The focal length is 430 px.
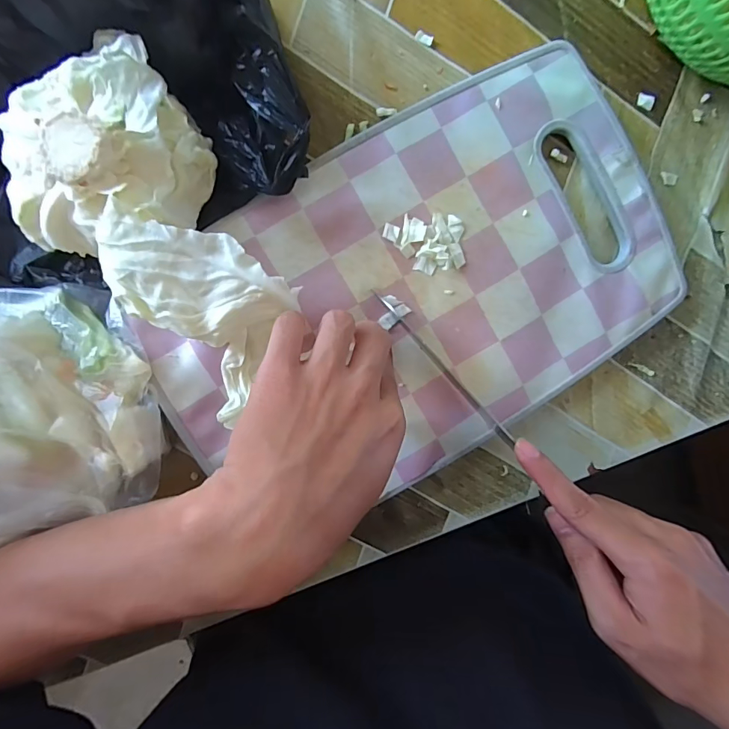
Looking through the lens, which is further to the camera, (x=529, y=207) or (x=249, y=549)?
(x=529, y=207)

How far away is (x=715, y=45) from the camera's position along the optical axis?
26.6 cm

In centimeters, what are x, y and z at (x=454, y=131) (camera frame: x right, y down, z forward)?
(6.0, -15.6, 28.8)

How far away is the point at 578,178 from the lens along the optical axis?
0.315 meters

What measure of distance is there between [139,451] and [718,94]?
472 mm

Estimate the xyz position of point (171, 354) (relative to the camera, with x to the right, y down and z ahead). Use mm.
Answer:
(-124, -6, 272)

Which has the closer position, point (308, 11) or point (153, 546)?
point (153, 546)

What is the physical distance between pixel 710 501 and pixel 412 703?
172.5cm

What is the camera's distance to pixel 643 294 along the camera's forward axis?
1.027 ft

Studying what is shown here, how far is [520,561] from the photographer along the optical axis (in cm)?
34.2

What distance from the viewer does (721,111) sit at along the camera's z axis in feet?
1.063

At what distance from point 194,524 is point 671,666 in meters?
0.243

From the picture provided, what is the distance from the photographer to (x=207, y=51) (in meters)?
0.230

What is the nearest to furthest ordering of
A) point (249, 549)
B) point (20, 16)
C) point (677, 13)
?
point (249, 549) → point (20, 16) → point (677, 13)

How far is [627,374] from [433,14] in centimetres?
29.3

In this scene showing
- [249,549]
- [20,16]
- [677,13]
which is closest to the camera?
[249,549]

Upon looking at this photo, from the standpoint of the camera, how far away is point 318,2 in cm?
28.1

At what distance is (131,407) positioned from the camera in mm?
253

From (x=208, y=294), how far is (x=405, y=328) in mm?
131

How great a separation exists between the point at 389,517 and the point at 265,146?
10.29 inches

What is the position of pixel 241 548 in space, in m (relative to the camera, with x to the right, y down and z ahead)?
(-0.046, 0.068, 0.160)

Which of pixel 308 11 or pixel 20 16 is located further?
pixel 308 11

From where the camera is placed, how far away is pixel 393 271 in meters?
0.295
